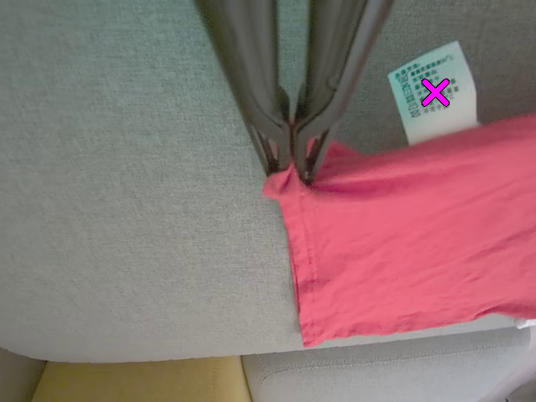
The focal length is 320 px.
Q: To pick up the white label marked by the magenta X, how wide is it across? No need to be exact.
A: 4 cm
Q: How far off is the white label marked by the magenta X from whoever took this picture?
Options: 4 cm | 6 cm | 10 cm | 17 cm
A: 17 cm
